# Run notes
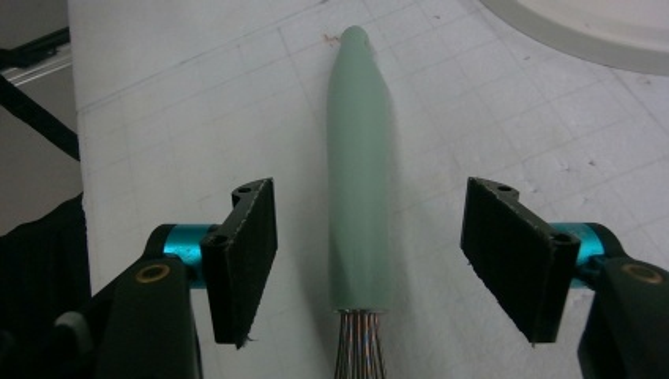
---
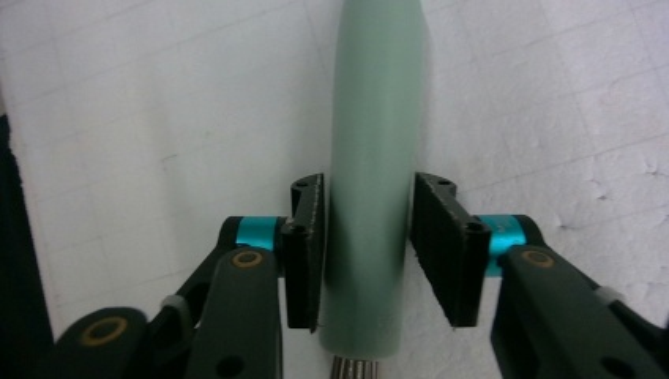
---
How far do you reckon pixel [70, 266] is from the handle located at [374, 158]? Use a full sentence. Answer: The 3D distance between pixel [70, 266] and the handle located at [374, 158] comes to 12.2 centimeters.
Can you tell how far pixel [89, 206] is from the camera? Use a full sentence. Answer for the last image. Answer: The camera depth at pixel [89, 206] is 12.7 centimeters.
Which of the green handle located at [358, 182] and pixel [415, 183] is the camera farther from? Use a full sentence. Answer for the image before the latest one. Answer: Of the green handle located at [358, 182] and pixel [415, 183], the camera is farther from pixel [415, 183].
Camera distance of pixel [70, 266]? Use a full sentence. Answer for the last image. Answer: From the lens, pixel [70, 266] is about 12.7 centimeters away.
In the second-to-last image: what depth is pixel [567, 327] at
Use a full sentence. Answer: The estimated depth of pixel [567, 327] from the camera is 11.1 centimeters.
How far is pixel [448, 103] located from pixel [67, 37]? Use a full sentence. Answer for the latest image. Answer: The vector from pixel [448, 103] to pixel [67, 37] has a length of 14.5 centimeters.
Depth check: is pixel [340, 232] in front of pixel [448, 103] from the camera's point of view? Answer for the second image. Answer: Yes.
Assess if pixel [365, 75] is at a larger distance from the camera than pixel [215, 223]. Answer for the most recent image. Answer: No.
